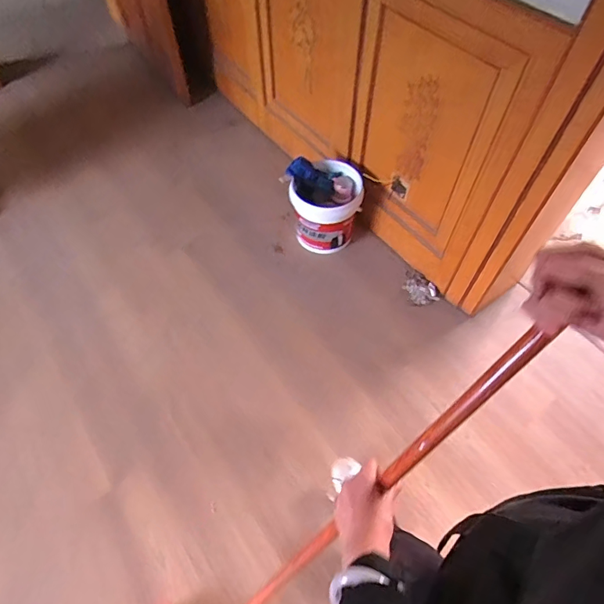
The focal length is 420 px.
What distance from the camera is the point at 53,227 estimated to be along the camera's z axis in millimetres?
1859

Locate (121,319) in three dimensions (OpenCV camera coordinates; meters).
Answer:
(-0.656, 0.062, 1.540)

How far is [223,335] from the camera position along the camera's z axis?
1519mm

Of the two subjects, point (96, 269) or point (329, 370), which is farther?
point (96, 269)

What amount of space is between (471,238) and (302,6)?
3.235ft

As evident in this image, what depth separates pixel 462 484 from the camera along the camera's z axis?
4.052 feet

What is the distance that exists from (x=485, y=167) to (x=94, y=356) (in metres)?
1.446

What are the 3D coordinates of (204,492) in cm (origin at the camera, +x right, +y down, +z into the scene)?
(-28.4, 55.1, 123.2)

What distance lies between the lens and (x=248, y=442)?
1310mm

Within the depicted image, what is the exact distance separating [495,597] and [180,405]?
3.750 ft

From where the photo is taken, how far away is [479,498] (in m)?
1.228

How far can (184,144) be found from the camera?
6.601 ft

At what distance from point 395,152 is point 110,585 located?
5.282ft

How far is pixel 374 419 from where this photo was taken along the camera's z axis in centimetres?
138.6

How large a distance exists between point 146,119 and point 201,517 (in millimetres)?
1799

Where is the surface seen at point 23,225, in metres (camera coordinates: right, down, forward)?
(-1.217, -0.334, 1.856)

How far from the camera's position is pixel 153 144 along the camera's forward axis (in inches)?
79.70

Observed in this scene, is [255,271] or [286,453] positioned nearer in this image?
[286,453]

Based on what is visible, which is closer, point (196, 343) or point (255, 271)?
point (196, 343)

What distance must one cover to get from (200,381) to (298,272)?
0.572 m

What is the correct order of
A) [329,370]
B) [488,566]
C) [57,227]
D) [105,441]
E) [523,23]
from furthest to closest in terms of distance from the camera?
[57,227] → [329,370] → [105,441] → [523,23] → [488,566]

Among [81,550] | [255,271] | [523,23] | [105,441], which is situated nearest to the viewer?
[523,23]

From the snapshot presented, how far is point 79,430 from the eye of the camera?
4.303 ft
